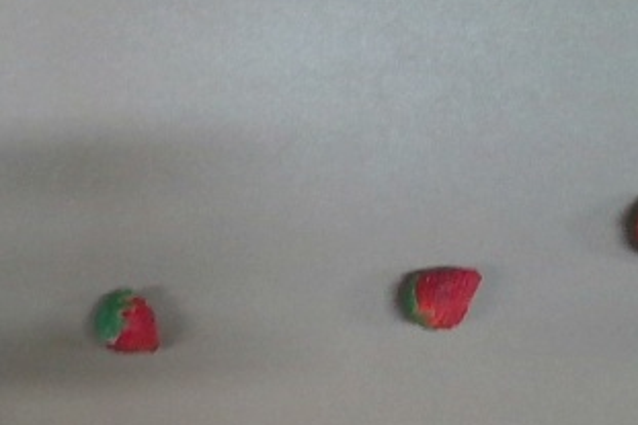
Relative to the camera, the red strawberry at pixel 124,317 sits at a depth of 402 millimeters.
The real-world width of the red strawberry at pixel 124,317 is close to 31 millimeters.
